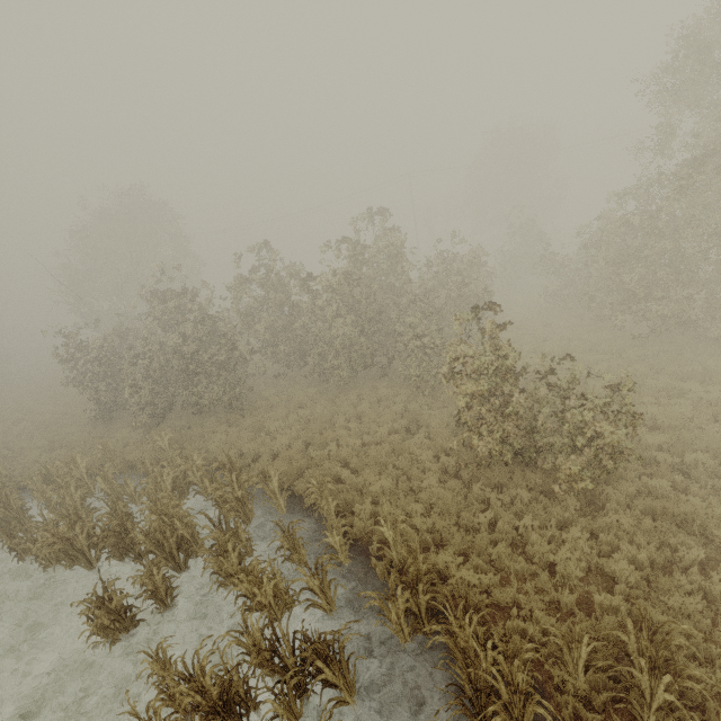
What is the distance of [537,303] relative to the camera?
23750mm

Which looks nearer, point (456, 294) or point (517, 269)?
point (456, 294)

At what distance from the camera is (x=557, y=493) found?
8164mm

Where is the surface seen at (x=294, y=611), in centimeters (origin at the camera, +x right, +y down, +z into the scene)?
(-139, 530, 762)

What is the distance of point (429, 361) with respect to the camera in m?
14.2

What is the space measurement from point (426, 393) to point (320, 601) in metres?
8.05

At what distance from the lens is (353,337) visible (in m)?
14.9

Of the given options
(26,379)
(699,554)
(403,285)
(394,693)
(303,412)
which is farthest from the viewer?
(26,379)

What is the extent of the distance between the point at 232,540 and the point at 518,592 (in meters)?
6.06

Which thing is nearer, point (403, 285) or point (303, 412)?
point (303, 412)

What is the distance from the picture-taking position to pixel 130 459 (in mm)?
14102

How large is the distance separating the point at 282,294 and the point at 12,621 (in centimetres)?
1354

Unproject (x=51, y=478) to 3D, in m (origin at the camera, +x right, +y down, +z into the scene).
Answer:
(-11.38, 4.33, 13.27)

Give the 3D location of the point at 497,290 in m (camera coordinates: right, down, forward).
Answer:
(10.79, -5.55, 28.42)

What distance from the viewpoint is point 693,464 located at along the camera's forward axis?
8562 millimetres

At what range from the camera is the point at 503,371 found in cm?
848

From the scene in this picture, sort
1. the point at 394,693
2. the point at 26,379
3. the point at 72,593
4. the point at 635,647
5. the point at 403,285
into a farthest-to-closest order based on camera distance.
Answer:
the point at 26,379, the point at 403,285, the point at 72,593, the point at 394,693, the point at 635,647

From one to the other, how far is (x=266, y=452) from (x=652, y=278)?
15862 millimetres

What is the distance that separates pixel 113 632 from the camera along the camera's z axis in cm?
733

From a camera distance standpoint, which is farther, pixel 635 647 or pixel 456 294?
pixel 456 294

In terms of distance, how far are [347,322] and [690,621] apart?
12.8m

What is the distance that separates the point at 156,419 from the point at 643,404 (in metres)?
19.6
